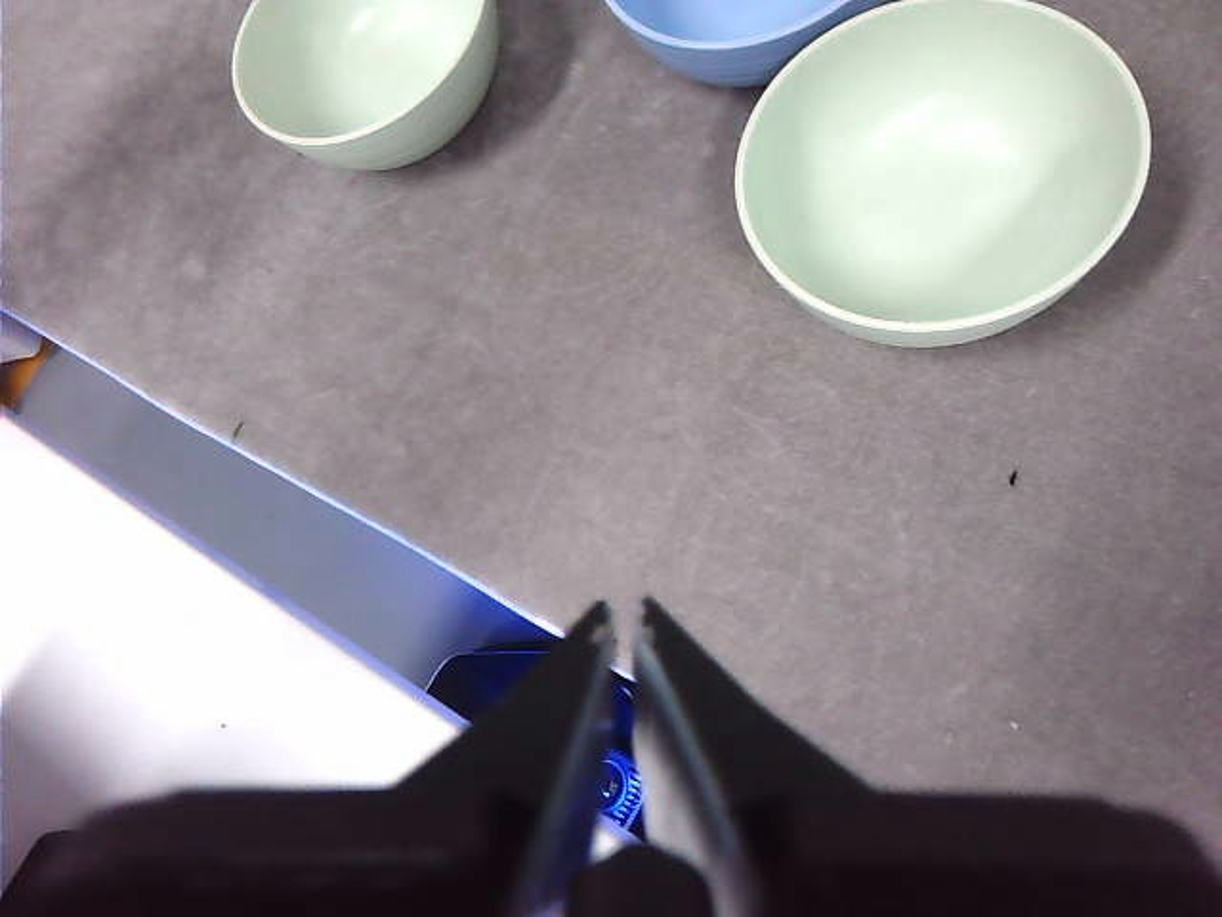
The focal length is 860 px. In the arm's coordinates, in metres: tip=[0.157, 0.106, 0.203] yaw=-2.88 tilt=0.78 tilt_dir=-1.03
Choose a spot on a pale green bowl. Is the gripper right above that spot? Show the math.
Pale green bowl: at (361, 75)
Where the gripper would land: (761, 718)
Gap right in the image: about -0.195 m
Gap up in the image: about 0.328 m
Image right, in the arm's axes = (cos(yaw), sin(yaw)) = (cos(-2.88), sin(-2.88)) = (-0.966, -0.259)
Image up, in the arm's axes = (-sin(yaw), cos(yaw)) = (0.259, -0.966)
Move = gap right * image right + gap up * image up = -0.195 * (-0.966, -0.259) + 0.328 * (0.259, -0.966) = (0.273, -0.266) m
Target = tip + move = (0.157, 0.106) + (0.273, -0.266) = (0.430, -0.160) m
Distance to move = sqrt(0.273^2 + (-0.266)^2) = 0.381 m
Lined up (within 0.02 m)? 0.381 >= 0.02, so no
